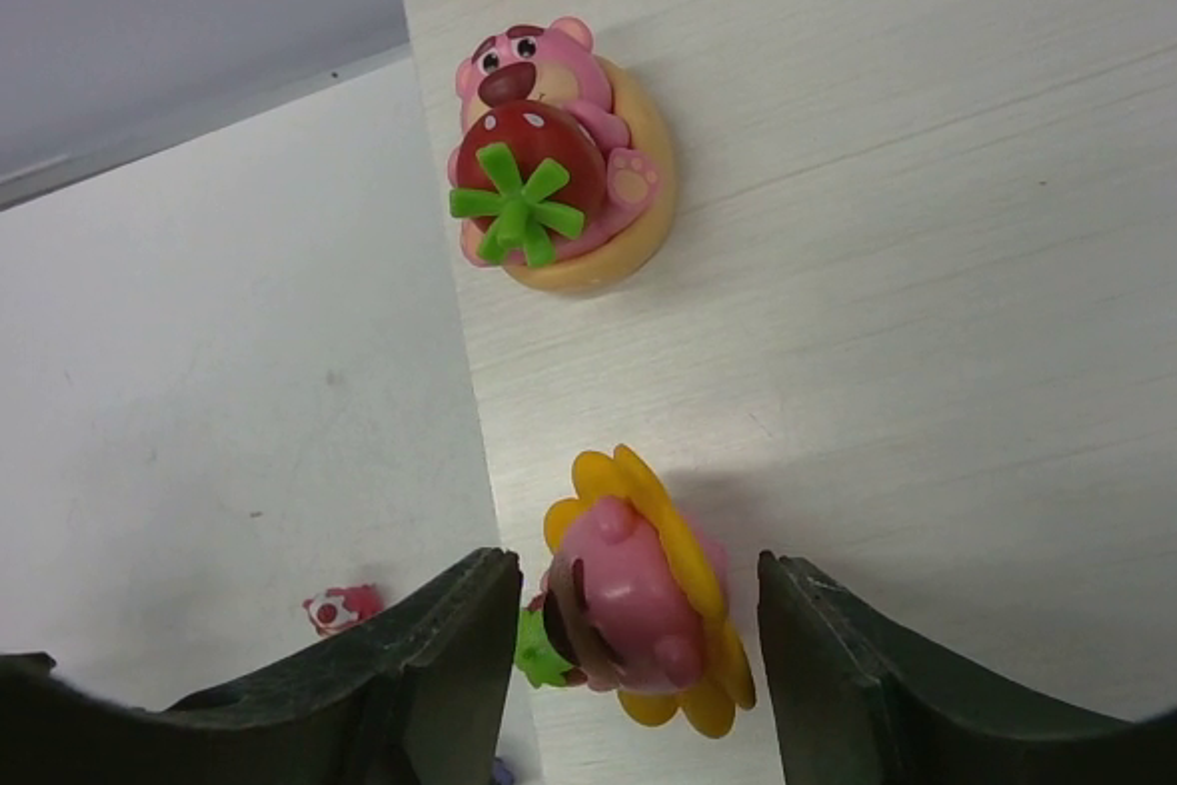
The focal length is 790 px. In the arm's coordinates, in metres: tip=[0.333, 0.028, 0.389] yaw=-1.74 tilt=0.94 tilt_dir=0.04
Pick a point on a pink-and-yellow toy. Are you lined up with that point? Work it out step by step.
Pink-and-yellow toy: pixel (628, 616)
Where the gripper would land if lowered vertically: (619, 483)
Error right in the image ≈ 0.007 m
Error up in the image ≈ -0.020 m
Image right, in the arm's axes = (cos(yaw), sin(yaw)) = (cos(-1.74), sin(-1.74)) = (-0.168, -0.986)
Image up, in the arm's axes = (-sin(yaw), cos(yaw)) = (0.986, -0.168)
Move = error right × image right + error up × image up = 0.007 × (-0.168, -0.986) + (-0.020) × (0.986, -0.168) = (-0.021, -0.004) m
Goal = tip + move = (0.333, 0.028) + (-0.021, -0.004) = (0.312, 0.024) m
Length of the move = √((-0.021)² + (-0.004)²) = 0.021 m
Lined up (within 0.02 m)? 0.021 ≥ 0.02, so no
